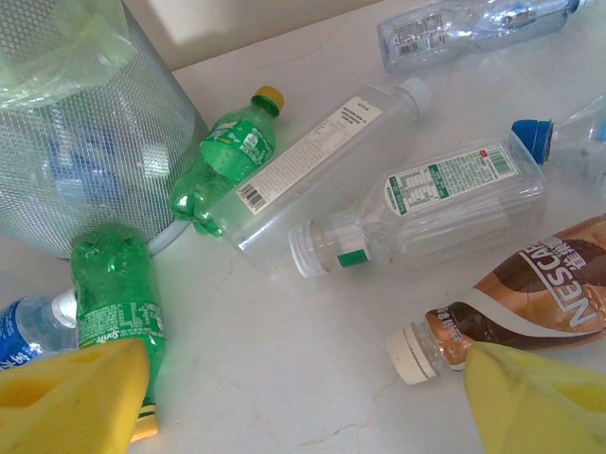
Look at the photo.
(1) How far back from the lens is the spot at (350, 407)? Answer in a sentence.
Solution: It's 0.23m away.
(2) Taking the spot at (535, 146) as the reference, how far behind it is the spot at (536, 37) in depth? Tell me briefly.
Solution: About 0.09m.
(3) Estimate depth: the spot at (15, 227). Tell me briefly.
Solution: Maybe 0.31m.
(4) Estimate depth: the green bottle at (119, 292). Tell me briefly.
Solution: 0.28m or so.
